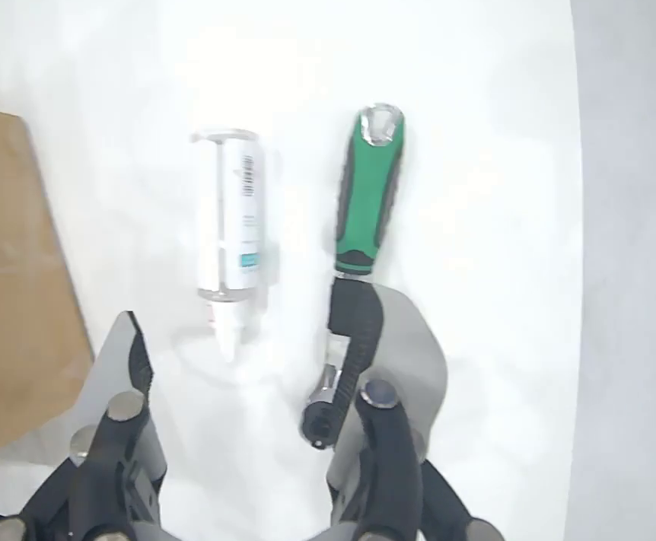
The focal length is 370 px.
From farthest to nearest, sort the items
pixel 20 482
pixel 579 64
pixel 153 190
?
1. pixel 20 482
2. pixel 153 190
3. pixel 579 64

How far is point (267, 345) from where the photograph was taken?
25.6cm

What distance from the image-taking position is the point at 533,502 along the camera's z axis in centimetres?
23.6

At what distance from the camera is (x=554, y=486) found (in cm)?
23.3

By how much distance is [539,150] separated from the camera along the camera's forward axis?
20.5cm

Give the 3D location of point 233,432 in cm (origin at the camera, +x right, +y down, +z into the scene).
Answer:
(-7.5, 12.9, 27.3)

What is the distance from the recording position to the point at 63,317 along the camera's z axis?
0.277m

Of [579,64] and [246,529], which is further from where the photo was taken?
[246,529]

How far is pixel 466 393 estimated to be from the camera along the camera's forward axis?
0.234 m

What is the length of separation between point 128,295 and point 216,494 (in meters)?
0.182

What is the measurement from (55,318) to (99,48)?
0.213 m

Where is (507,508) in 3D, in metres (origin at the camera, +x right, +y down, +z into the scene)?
(0.113, 0.152, 0.241)

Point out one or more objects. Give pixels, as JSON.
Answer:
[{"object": "clear bottle", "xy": [230, 228]}]

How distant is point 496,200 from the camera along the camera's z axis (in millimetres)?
213

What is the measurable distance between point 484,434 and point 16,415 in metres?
0.321

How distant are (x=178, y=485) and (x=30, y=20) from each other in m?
0.400

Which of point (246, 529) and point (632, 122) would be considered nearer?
point (632, 122)

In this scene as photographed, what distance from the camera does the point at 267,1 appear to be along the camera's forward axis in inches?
8.45
